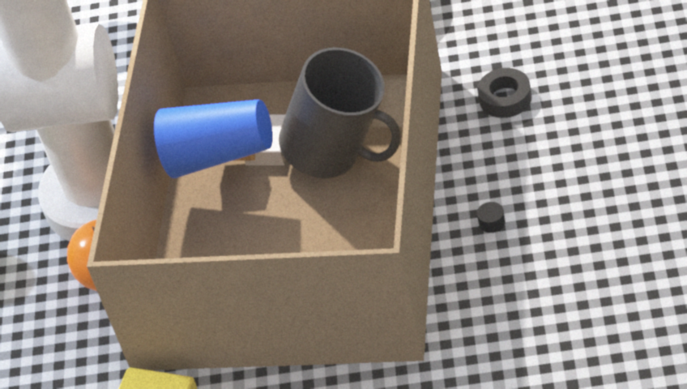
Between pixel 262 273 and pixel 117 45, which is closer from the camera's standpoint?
pixel 262 273

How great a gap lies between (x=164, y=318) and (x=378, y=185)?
0.306 metres

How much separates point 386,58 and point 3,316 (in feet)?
1.661

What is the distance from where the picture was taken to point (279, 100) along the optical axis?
2.181 metres

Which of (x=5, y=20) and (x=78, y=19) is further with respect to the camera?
(x=78, y=19)

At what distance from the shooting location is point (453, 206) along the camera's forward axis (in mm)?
2040

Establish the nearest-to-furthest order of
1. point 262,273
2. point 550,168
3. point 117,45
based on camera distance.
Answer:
point 262,273
point 550,168
point 117,45

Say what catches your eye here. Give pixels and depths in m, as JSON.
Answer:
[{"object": "cup", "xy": [211, 134], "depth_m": 2.001}]

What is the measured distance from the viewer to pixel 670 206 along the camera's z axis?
1991mm

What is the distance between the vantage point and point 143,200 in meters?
2.025

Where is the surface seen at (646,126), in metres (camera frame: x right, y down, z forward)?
(0.323, -0.072, 2.067)

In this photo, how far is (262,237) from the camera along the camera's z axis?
2.051 m

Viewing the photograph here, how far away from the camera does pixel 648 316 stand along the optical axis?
1.905 metres

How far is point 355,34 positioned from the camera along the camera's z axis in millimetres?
2134

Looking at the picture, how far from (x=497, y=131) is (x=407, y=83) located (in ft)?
0.665

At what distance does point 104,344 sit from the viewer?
1.995 metres

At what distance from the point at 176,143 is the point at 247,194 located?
0.124 meters

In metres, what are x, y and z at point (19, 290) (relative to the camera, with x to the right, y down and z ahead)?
(-0.345, 0.102, 2.064)
